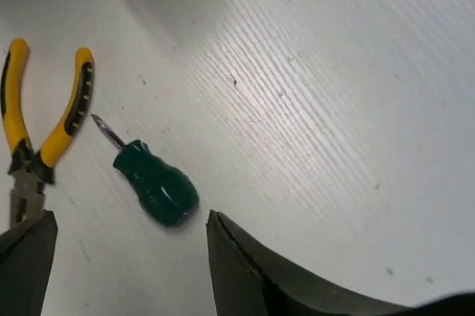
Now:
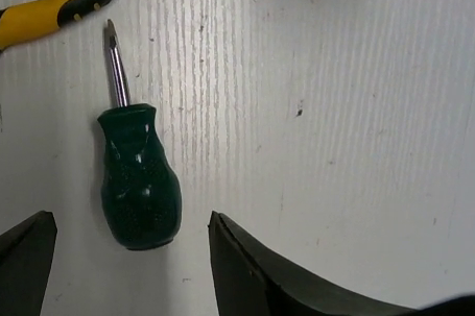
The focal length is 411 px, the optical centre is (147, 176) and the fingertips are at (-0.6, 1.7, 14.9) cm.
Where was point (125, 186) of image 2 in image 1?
[147, 188]
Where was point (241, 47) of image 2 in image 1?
[172, 75]
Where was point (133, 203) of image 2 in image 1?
[156, 196]
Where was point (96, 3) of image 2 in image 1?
[79, 111]
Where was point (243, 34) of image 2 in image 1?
[168, 68]
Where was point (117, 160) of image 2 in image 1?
[136, 179]
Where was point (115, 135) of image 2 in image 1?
[127, 166]
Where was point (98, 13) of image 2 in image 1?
[86, 116]
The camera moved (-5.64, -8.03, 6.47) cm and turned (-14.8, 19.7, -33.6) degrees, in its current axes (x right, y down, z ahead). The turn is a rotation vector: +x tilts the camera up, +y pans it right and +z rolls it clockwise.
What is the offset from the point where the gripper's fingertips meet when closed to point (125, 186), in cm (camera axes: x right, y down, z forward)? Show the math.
Match in image 1: (147, 188)
Lens distortion: small
Without the rotation = (147, 188) rotated by (14.8, -19.7, 33.6) degrees = (31, 37)
Disparity in y = 37 - 186 = -149 px
Pixels from centre = 37 - 176 = -139 px
Depth = (focal length × move down - pixels from centre × move ahead) / disparity = (411 × (-8.03) - (-139) × 6.47) / (-149) = (-3300.33 - (-899.33)) / (-149) = -2401 / (-149) = 16.1 cm
Right of the camera = (x - centre x) × depth / focal length = (125 - 147) × 16.1 / 411 = -0.9 cm
Down from the camera = (y - centre y) × depth / focal length = (186 - 176) × 16.1 / 411 = 0.4 cm
Offset = (right, down, depth) - fingertips = (-0.9, 0.4, 16.1) - (-0.6, 1.7, 14.9) = (-0.3, -1.3, 1.2) cm
Would closing now pinch that exact spot? no
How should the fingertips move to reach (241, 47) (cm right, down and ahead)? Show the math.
Match in image 1: (172, 75)
Lens distortion: small
Without the rotation = (172, 75) rotated by (14.8, -19.7, 33.6) degrees = (123, -52)
Disparity in x = 123 - 241 = -118 px
Pixels from centre = 123 - 147 = -24 px
Depth = (focal length × move right - pixels from centre × move ahead) / disparity = (411 × (-5.64) - (-24) × 6.47) / (-118) = (-2318.04 - (-155.28)) / (-118) = -2162.76 / (-118) = 18.3 cm
Right of the camera = (x - centre x) × depth / focal length = (241 - 147) × 18.3 / 411 = 4.2 cm
Down from the camera = (y - centre y) × depth / focal length = (47 - 176) × 18.3 / 411 = -5.7 cm
Offset = (right, down, depth) - fingertips = (4.2, -5.7, 18.3) - (-0.6, 1.7, 14.9) = (4.8, -7.4, 3.4) cm
Would closing now pinch that exact spot? no
